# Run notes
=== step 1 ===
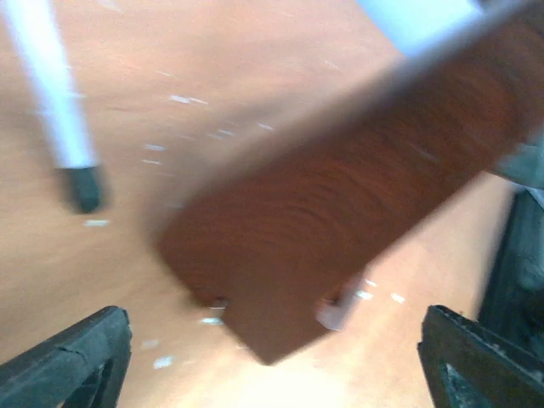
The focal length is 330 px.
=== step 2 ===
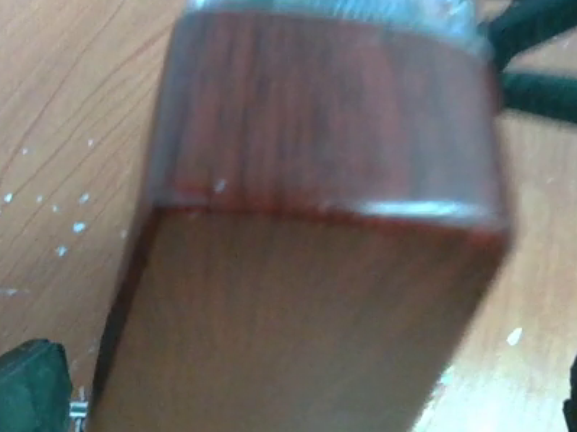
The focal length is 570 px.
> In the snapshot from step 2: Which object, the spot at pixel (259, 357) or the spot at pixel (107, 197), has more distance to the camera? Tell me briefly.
The spot at pixel (107, 197), I'd say.
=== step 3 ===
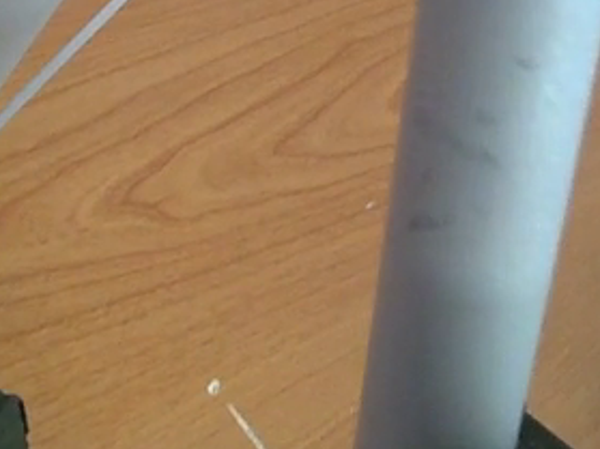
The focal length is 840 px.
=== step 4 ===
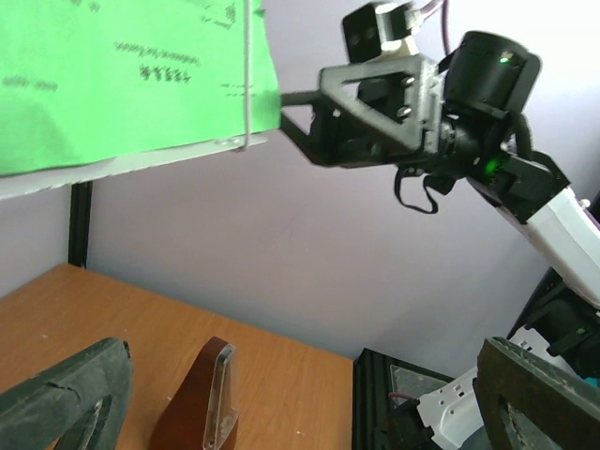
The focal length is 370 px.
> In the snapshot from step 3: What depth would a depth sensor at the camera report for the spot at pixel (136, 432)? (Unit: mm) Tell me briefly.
The spot at pixel (136, 432) sits about 237 millimetres away.
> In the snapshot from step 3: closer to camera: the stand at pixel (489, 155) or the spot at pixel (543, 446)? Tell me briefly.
The stand at pixel (489, 155) is the nearer one.
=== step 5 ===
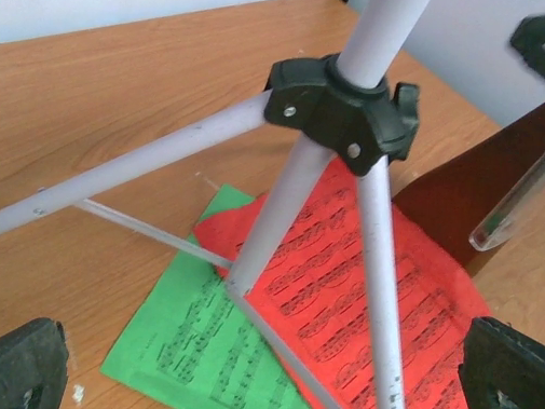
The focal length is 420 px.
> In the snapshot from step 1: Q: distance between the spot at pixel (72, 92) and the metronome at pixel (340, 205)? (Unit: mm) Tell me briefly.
Roughly 195 millimetres in a straight line.
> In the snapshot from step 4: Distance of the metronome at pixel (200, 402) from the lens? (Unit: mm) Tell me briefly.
The camera is 460 millimetres from the metronome at pixel (200, 402).
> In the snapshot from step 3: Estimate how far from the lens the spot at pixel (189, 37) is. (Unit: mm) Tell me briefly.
Depth: 300 millimetres.
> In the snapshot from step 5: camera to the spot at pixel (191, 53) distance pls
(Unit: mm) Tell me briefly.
Depth: 541 millimetres.
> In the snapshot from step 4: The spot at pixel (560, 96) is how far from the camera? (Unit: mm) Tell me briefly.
It's about 622 millimetres away.
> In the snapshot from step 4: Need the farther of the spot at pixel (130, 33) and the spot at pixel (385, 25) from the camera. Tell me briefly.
The spot at pixel (385, 25) sits farther back.
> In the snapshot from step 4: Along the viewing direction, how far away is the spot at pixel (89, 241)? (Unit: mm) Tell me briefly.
Looks like 870 millimetres.
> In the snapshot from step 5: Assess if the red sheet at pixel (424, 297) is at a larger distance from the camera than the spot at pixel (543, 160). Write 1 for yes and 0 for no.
1
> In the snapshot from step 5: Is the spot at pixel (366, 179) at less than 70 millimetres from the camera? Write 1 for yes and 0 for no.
0
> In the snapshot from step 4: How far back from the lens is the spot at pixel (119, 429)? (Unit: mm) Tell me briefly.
Approximately 89 millimetres.
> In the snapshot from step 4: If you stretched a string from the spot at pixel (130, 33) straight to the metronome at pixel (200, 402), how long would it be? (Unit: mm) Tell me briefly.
Approximately 441 millimetres.
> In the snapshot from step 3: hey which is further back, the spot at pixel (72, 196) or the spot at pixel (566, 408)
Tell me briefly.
It's the spot at pixel (566, 408).
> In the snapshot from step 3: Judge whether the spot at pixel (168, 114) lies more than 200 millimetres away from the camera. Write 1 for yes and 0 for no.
1
